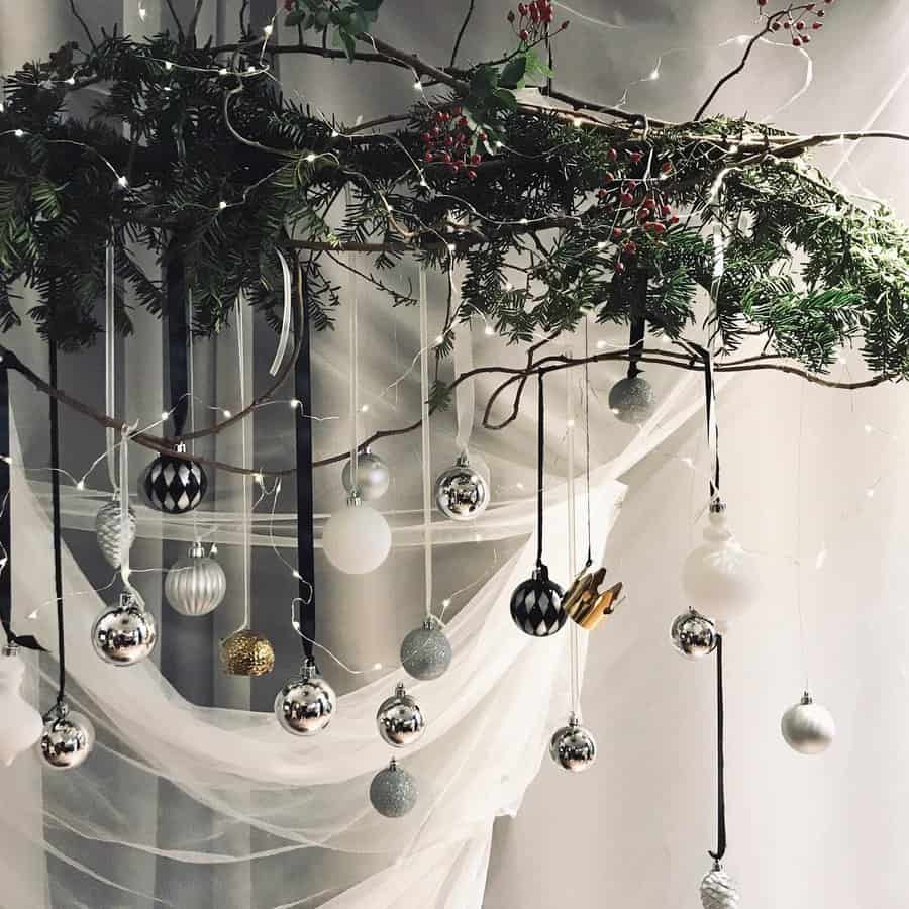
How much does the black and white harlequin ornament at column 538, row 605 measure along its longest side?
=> 7 centimeters.
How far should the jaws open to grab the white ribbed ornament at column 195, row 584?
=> 6 centimeters.
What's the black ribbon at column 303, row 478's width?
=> 1 centimeter.
